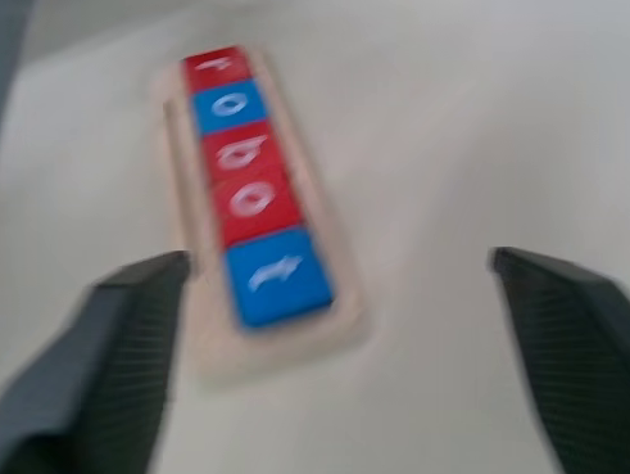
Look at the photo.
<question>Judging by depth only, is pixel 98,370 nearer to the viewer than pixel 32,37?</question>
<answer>Yes</answer>
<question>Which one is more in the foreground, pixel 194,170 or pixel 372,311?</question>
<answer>Pixel 372,311</answer>
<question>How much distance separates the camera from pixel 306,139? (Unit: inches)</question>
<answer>8.3 inches</answer>
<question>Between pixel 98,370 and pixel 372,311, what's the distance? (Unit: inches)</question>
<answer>4.2 inches</answer>
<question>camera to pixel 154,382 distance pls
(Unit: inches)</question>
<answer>3.1 inches</answer>
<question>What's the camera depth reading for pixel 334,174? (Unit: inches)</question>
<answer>7.8 inches</answer>
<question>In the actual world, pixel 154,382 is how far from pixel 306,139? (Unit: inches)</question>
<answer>5.8 inches</answer>
